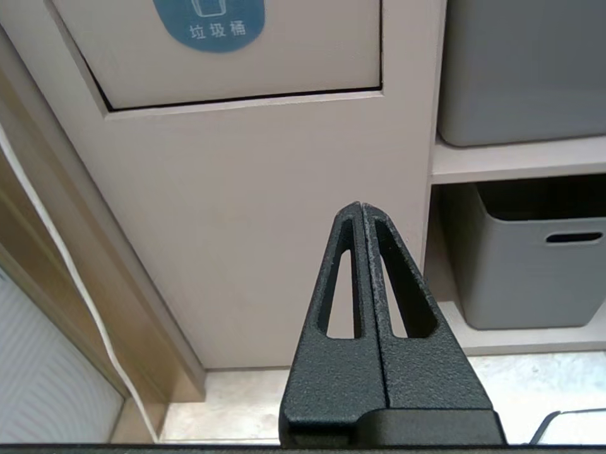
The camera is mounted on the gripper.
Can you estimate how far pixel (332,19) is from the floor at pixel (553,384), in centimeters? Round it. 72 cm
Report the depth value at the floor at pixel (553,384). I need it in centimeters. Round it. 71 cm
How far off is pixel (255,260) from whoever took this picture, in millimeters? 594 mm
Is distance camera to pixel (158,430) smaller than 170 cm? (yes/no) Yes
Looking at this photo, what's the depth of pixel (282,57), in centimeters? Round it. 42 cm
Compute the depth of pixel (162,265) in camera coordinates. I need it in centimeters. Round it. 61 cm
